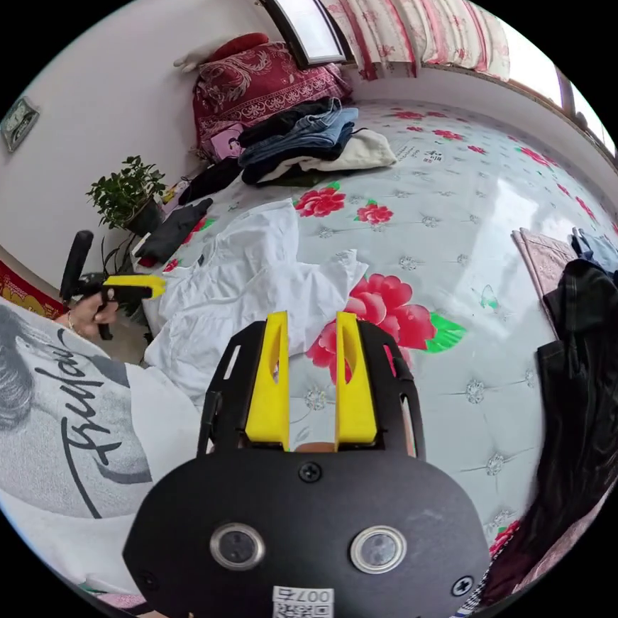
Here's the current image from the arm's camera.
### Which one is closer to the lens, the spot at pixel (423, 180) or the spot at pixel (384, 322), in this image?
The spot at pixel (384, 322).

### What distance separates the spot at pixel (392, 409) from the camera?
6.3 cm.

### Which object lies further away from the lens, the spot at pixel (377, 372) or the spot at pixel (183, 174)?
The spot at pixel (183, 174).

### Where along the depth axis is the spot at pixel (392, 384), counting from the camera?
7.2 cm.

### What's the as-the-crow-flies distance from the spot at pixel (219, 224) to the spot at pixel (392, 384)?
70.3 cm.

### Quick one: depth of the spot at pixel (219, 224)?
60.3 cm.

